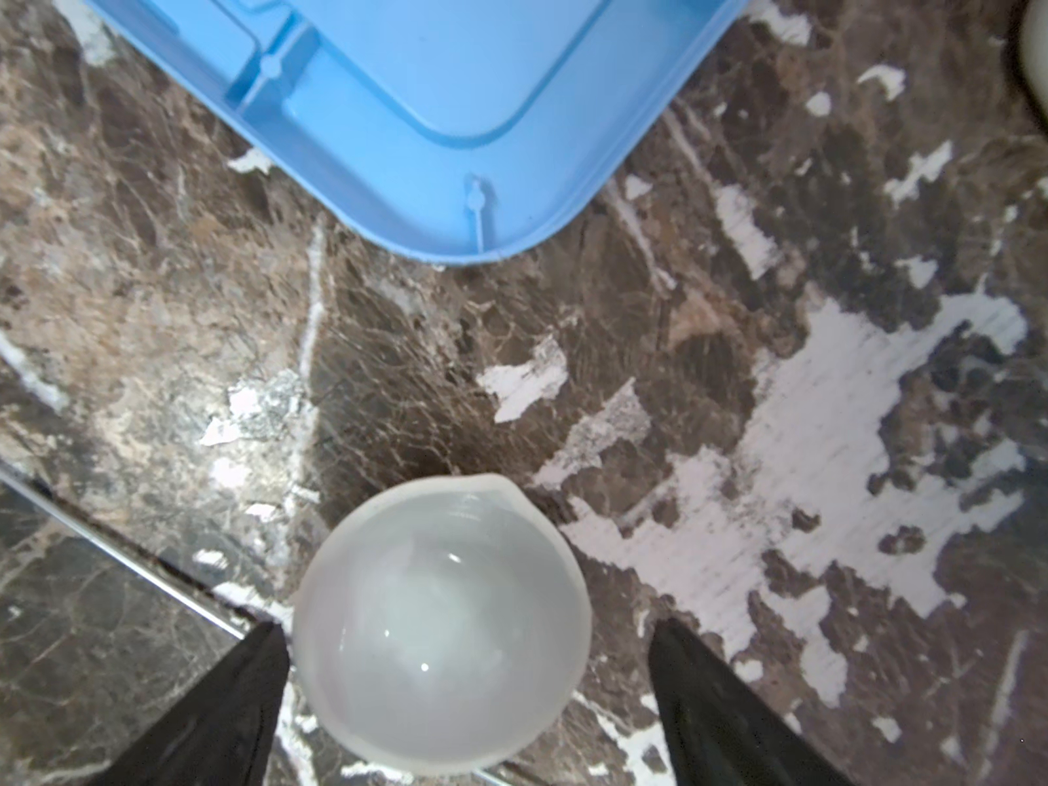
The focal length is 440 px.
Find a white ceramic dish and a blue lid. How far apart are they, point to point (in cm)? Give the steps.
White ceramic dish: pixel (433, 598), depth: about 10.2 cm
Blue lid: pixel (420, 102), depth: about 9.8 cm
Offset in the image plane: about 10.5 cm
Depth offset = 10.2 - 9.8 = 0.4 cm
Straight-line distance = sqrt(offset in the image plane^2 + depth offset^2) = sqrt(10.5^2 + 0.4^2) = 10.5 cm
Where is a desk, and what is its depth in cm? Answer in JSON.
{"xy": [45, 306], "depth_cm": 10.2}
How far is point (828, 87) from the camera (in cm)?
11.1
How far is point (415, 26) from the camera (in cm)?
9.6
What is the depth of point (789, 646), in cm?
13.2
